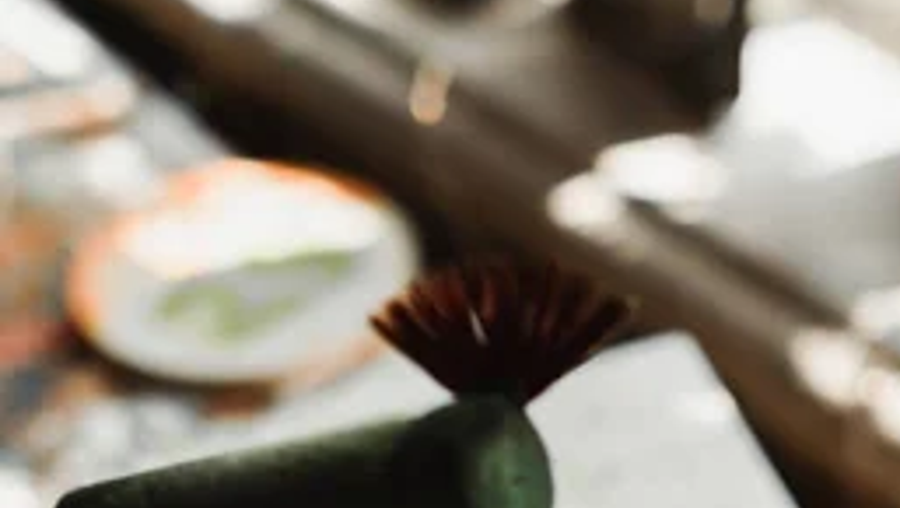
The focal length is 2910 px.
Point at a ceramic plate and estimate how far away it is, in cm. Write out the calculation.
Position in the image: (239, 275)
Endpoints: (68, 306), (414, 243)
Apparent size = √((414 - 68)² + (306 - 243)²) = 352 px
True size ≈ 15.2 cm
Depth = focal length × true size / apparent size = 2910 × 15.2 / 352 = 125.7 cm
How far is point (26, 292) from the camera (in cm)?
126.2
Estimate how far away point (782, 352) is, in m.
1.26
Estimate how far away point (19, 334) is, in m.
1.23
